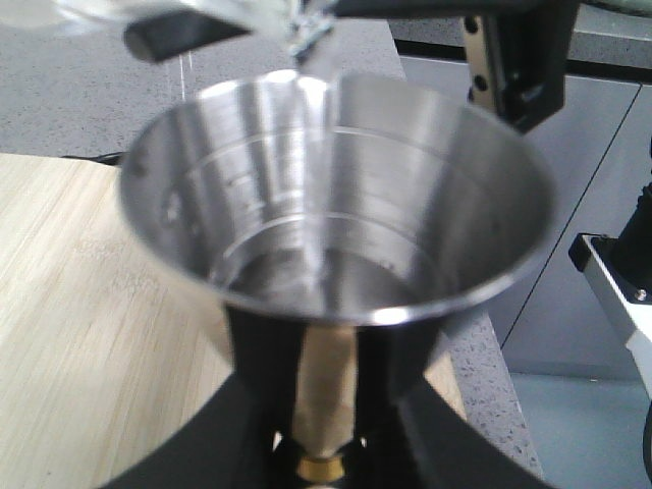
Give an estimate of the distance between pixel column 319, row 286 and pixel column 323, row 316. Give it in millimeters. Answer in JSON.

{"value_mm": 78}

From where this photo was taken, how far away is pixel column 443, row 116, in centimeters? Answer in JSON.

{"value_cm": 10.0}

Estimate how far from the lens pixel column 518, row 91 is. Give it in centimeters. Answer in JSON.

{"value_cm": 11.7}

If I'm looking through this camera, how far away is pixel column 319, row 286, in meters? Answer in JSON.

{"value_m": 0.131}

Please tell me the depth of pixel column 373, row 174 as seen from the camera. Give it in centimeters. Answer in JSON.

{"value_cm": 11.6}

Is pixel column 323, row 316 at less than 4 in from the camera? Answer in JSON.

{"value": true}

